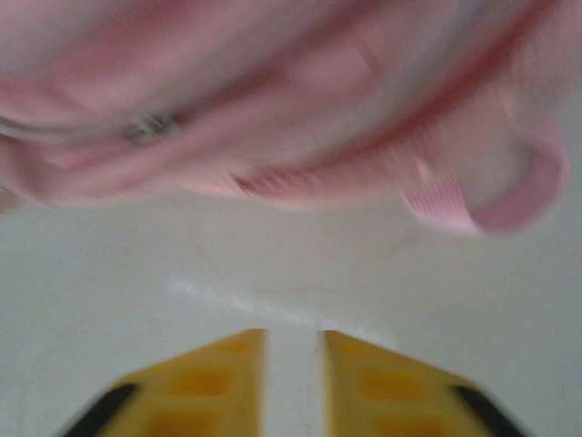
**If I'm looking through this camera, how far away is point (x=542, y=220)? A rough figure will do.**
15 centimeters

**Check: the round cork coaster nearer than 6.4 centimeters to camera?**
Not in frame

**Find the blurred backpack. Give the pixel, then the depth in cm.**
(x=274, y=109), 16 centimeters

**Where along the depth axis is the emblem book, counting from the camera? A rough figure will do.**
No emblem book in this image

**how far away is the loose pink strap from the camera in this shot
A rough figure will do.**
15 centimeters

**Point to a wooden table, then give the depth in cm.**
Not in frame

